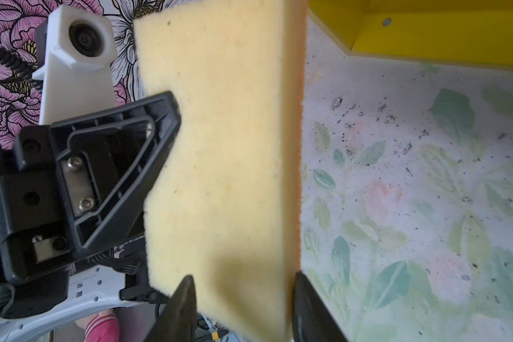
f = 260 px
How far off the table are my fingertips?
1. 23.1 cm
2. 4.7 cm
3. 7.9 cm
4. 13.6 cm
1

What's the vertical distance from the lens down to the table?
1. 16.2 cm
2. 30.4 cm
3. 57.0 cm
2

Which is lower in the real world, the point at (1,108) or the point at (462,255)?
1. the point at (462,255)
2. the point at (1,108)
1

